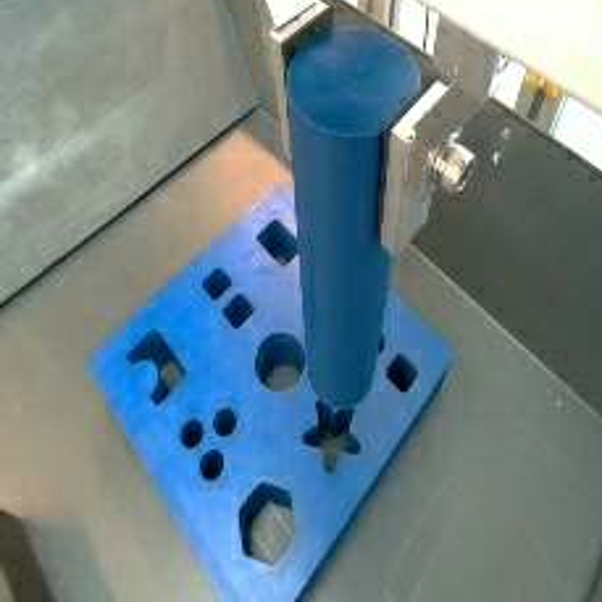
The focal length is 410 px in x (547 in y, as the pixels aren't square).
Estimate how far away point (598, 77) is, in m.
0.069
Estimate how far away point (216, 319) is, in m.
0.374
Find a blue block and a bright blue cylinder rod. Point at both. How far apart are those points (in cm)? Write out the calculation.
Blue block: pixel (185, 379), depth ≈ 34.7 cm
Bright blue cylinder rod: pixel (348, 88), depth ≈ 11.7 cm
Offset in the image plane ≈ 16.9 cm
Depth offset = 34.7 - 11.7 = 23.0 cm
Straight-line distance = √(offset in the image plane² + depth offset²) = √(16.9² + 23.0²) = 28.5 cm
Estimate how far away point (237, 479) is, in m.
0.311
